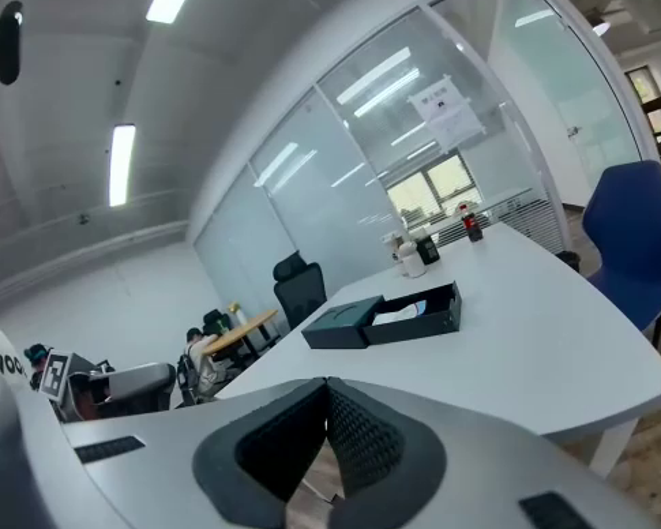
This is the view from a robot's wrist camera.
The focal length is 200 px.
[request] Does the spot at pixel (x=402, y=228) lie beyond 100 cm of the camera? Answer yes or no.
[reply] yes
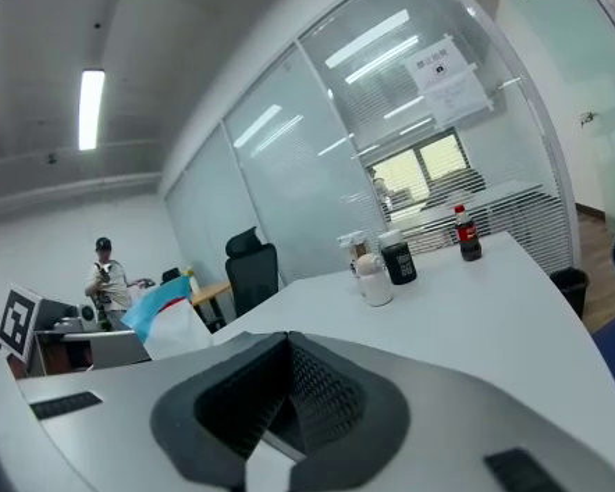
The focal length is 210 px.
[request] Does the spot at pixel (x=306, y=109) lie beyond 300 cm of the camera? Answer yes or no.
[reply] no
